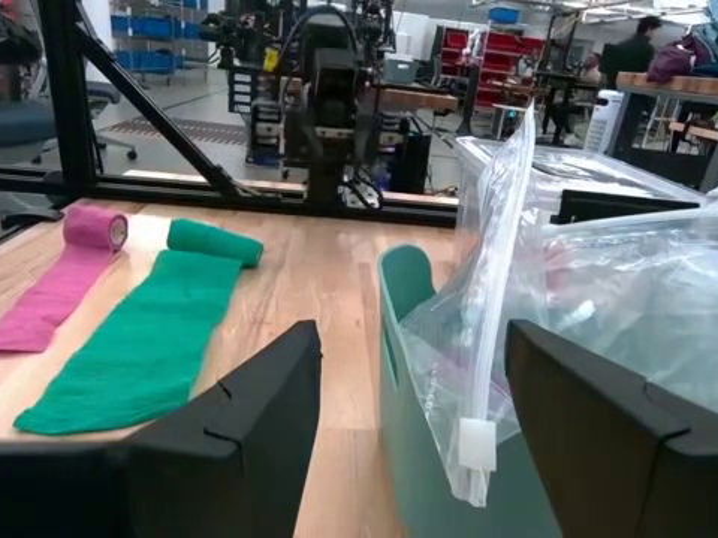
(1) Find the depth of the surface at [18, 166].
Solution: roughly 0.769 m
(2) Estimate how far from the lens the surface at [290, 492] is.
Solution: roughly 0.081 m
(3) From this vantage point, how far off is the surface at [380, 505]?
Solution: roughly 0.279 m
